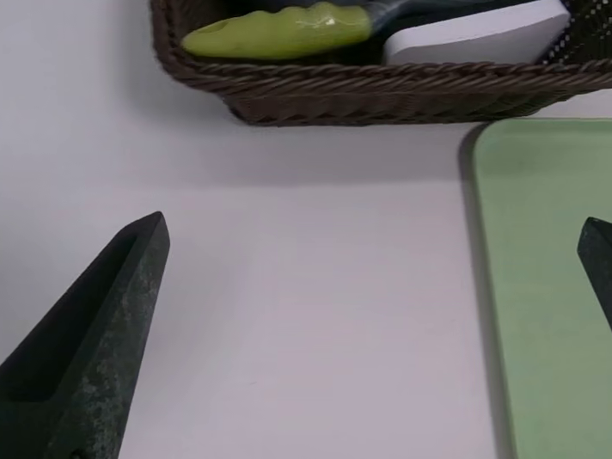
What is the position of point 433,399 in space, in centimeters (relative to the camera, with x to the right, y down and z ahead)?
(7.9, 10.5, 33.6)

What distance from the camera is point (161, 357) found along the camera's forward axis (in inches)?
13.63

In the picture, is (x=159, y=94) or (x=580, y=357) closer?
(x=580, y=357)

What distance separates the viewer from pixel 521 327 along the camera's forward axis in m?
0.351

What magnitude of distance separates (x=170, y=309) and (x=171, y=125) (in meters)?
0.139

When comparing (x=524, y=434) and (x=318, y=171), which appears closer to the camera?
(x=524, y=434)

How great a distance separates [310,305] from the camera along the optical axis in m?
0.359

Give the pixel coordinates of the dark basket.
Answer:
(383, 94)

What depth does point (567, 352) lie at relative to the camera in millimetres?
344

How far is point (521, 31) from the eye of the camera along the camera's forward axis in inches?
14.05

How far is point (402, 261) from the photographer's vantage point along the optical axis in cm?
37.1

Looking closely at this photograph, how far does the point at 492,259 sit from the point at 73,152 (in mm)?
304

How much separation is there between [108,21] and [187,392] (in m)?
0.300

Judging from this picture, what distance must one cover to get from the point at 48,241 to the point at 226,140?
0.139 m

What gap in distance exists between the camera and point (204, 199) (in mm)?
390

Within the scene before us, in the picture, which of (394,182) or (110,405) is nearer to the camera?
(110,405)

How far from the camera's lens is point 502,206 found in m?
0.385

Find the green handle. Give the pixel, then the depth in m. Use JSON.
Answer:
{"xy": [277, 32], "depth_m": 0.322}

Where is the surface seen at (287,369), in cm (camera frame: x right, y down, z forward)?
(-1.1, 8.7, 34.3)
